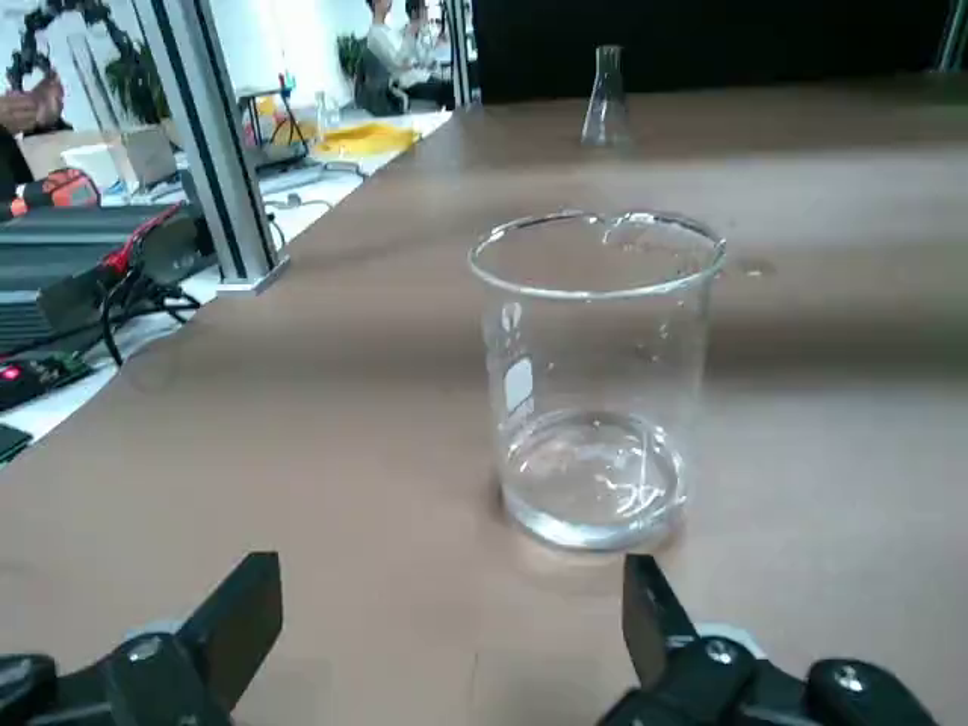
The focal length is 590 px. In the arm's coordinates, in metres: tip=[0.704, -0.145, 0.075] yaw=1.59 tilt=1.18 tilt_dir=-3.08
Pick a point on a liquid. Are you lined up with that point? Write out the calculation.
Liquid: pixel (593, 477)
Going straight down, the gripper lands at: (486, 717)
Offset right in the picture: about 0.047 m
Offset up in the picture: about 0.085 m
Picture right, in the arm's axes = (cos(yaw), sin(yaw)) = (cos(1.59), sin(1.59)) = (-0.019, 1.000)
Picture up, in the arm's axes = (-sin(yaw), cos(yaw)) = (-1.000, -0.019)
Move = offset right * picture right + offset up * picture up = 0.047 * (-0.019, 1.000) + 0.085 * (-1.000, -0.019) = (-0.086, 0.045) m
Goal = tip + move = (0.704, -0.145) + (-0.086, 0.045) = (0.618, -0.100) m
Distance to move = sqrt((-0.086)^2 + 0.045^2) = 0.097 m
Lined up (within 0.02 m)? 0.097 >= 0.02, so no
